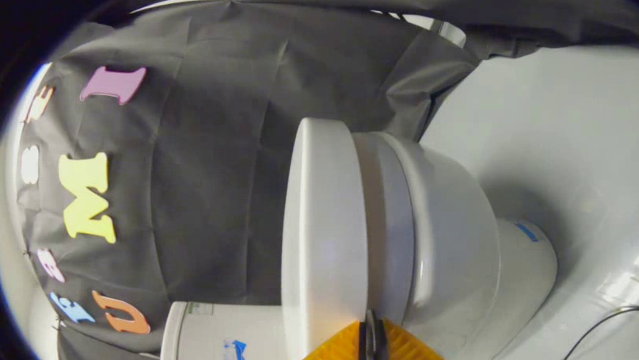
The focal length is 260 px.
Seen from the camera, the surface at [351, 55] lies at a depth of 79.8 centimetres.
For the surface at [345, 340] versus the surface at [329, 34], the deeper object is the surface at [329, 34].
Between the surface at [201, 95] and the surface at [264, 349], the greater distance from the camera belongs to the surface at [201, 95].
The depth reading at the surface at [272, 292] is 106.8 centimetres.
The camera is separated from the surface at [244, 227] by 98.5 centimetres.
